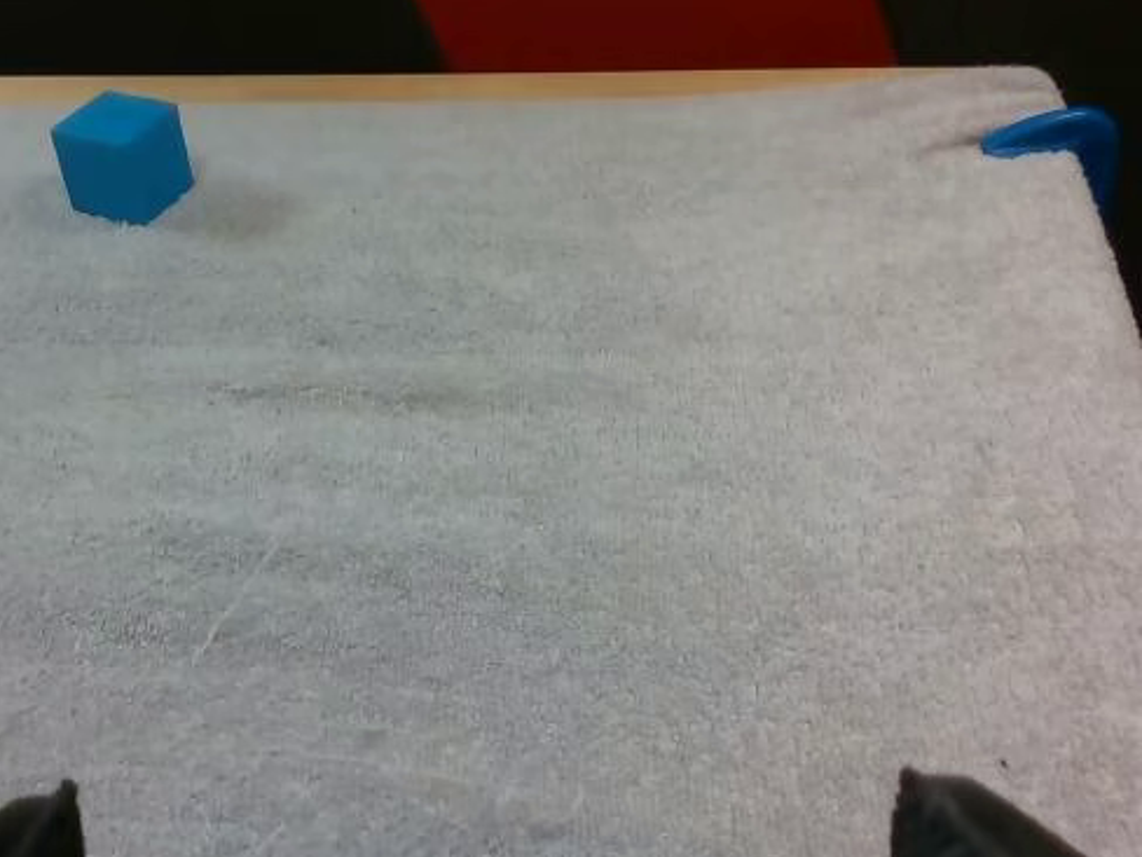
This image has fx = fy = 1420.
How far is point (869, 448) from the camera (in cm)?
48.7
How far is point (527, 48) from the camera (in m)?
1.003
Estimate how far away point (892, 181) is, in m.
0.609
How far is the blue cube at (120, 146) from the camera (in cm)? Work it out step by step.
Real span: about 6.2 cm
Edge pixels: (106, 91), (141, 223)
Span in pixels = sqrt((141 - 106)^2 + (223 - 91)^2) = 137 px
Distance from the camera = focal length * real span / span in pixels = 1420 * 6.2 / 137 = 64.3 cm
